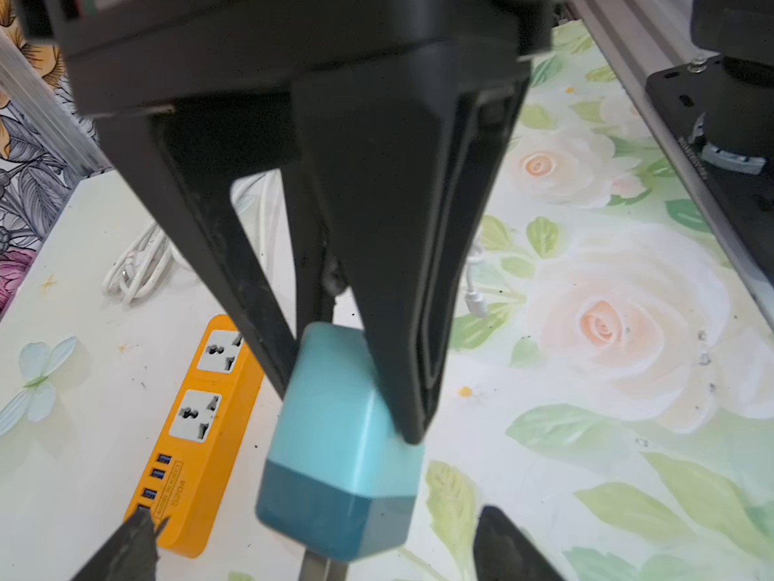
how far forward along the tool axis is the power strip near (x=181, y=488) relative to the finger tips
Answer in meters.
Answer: Approx. 0.146 meters.
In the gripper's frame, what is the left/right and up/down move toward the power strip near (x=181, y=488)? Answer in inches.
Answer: 3.7 inches left and 6.3 inches down.
